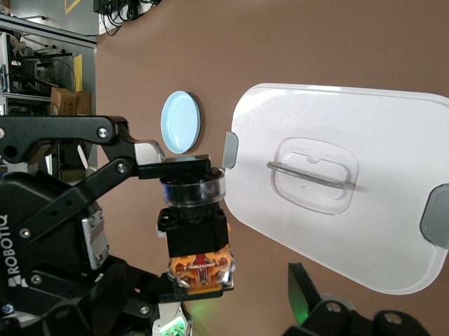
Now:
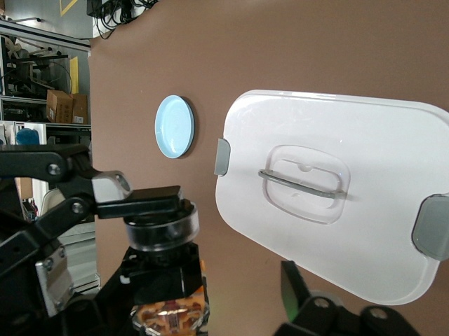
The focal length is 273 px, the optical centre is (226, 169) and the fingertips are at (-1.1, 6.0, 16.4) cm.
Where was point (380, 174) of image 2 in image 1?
[389, 165]
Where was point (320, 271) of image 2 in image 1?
[325, 261]
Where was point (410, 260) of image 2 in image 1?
[418, 249]
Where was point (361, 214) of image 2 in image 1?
[369, 205]
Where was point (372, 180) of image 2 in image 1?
[380, 171]
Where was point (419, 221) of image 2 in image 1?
[427, 211]
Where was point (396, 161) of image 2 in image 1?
[405, 151]
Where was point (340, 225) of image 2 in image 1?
[348, 215]
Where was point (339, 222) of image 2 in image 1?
[347, 213]
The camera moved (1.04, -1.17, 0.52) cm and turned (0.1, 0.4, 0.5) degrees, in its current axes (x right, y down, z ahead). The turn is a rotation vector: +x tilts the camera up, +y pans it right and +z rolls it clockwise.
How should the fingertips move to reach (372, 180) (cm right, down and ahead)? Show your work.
In image 1: (380, 171)
Lens distortion: small
Without the rotation = (380, 171) rotated by (-0.1, -0.4, -0.5) degrees = (378, 170)
Shift in y = 170 - 180 = -10 px
Pixels from centre = 170 - 169 = 1 px
Depth = (focal length * move down - pixels from centre * move ahead) / shift = (273 * (-1.17) - 1 * 0.52) / (-10) = (-319.41 - 0.52) / (-10) = -319.93 / (-10) = 32.0 cm
Right of the camera: about 17.3 cm
Down from the camera: about 1.4 cm
From the fingertips = (right, down, depth) - fingertips = (17.3, 1.4, 32.0) - (-1.1, 6.0, 16.4) = (18.4, -4.6, 15.6) cm
Would closing now pinch that exact spot? no
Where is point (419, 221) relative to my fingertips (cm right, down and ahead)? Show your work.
In image 1: (427, 211)
Lens distortion: small, but there's too little parallax to triangulate reliably
Estimated depth: about 27.9 cm
Right of the camera: about 20.0 cm
Down from the camera: about 5.5 cm
From the fingertips = (right, down, depth) - fingertips = (20.0, 5.5, 27.9) - (-1.1, 6.0, 16.4) = (21.1, -0.5, 11.5) cm
Would closing now pinch that exact spot? no
